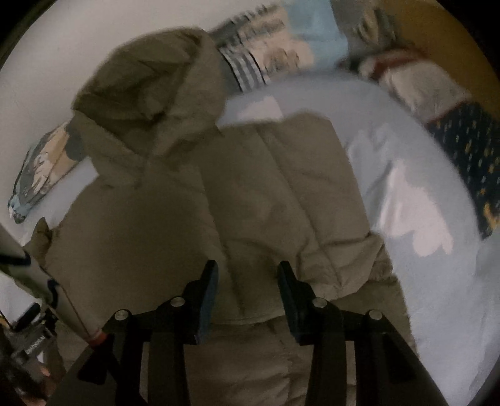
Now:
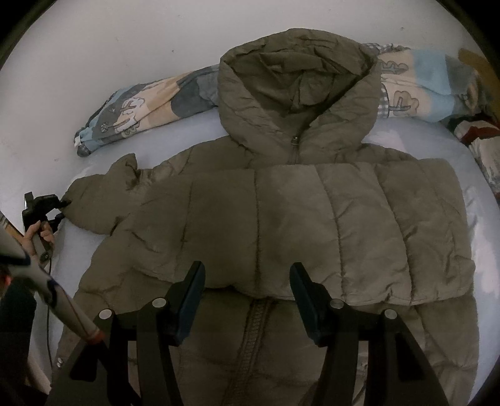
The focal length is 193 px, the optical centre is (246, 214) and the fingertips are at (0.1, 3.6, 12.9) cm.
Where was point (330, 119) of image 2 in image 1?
[170, 122]
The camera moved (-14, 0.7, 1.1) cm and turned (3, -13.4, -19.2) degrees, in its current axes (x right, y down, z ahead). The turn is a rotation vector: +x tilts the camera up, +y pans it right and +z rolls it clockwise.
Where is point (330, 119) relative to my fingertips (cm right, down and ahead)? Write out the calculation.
Same point in image 1: (170, 122)
Lens distortion: too large to triangulate
Depth ≈ 26.0 cm
Right of the camera ≈ 13.4 cm
Down from the camera ≈ -15.2 cm
From the fingertips = (right, down, depth) - fingertips = (13.4, -15.2, 26.0) - (0.1, 3.6, 12.9) = (13.3, -18.8, 13.1) cm
Is that point where the fingertips would close? no
